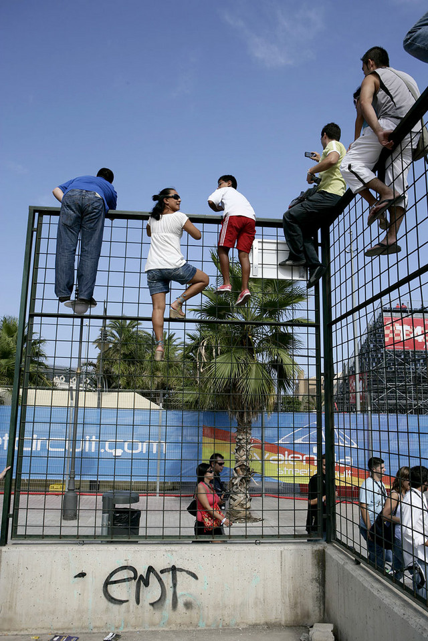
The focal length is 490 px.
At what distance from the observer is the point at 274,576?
4715 mm

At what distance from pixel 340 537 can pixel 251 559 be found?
890mm

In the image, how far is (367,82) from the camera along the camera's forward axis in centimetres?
378

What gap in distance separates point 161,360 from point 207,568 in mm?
2012

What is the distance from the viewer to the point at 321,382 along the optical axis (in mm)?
5273

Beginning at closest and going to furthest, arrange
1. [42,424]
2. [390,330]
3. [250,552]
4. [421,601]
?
1. [421,601]
2. [390,330]
3. [250,552]
4. [42,424]

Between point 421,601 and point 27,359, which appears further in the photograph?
point 27,359

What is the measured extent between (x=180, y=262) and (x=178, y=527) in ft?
8.79

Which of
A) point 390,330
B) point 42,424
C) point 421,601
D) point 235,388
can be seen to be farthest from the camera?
point 42,424

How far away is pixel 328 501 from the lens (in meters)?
4.94

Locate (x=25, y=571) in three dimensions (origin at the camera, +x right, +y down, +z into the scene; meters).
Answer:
(-1.73, 2.30, 4.52)

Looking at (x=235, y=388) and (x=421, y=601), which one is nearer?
(x=421, y=601)

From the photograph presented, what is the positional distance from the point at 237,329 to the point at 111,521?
5353 mm

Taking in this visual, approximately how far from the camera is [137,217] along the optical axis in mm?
5504

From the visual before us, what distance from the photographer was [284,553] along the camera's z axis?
15.6 ft

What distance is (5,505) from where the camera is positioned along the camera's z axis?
4727 millimetres

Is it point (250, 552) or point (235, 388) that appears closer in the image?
point (250, 552)

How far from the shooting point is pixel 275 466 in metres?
13.3

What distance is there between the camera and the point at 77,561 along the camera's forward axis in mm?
4570

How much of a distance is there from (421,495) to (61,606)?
11.4 ft

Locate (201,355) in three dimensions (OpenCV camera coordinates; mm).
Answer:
(-257, 730, 10266)

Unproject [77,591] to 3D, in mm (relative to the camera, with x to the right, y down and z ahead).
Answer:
(-1255, 2489, 4535)

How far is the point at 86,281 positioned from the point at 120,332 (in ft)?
4.10
